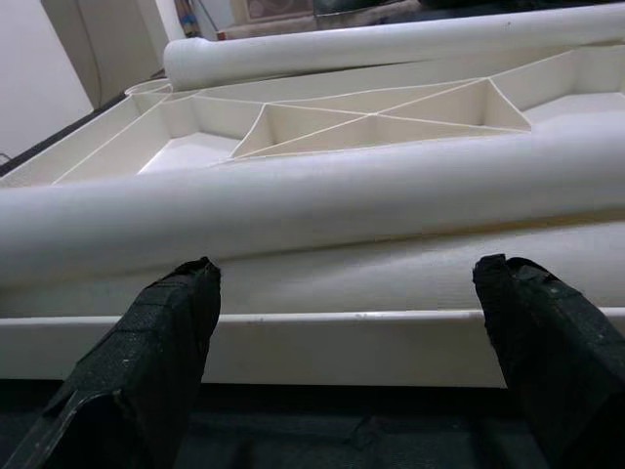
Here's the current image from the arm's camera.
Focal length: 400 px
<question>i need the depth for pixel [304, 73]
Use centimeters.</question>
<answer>37.0</answer>
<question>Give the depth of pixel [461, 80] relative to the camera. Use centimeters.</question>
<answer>32.2</answer>
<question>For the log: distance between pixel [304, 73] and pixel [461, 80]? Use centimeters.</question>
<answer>14.0</answer>
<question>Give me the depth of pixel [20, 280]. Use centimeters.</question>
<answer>15.6</answer>
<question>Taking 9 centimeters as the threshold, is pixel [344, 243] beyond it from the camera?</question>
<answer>Yes</answer>
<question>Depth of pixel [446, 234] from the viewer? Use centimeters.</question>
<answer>13.8</answer>
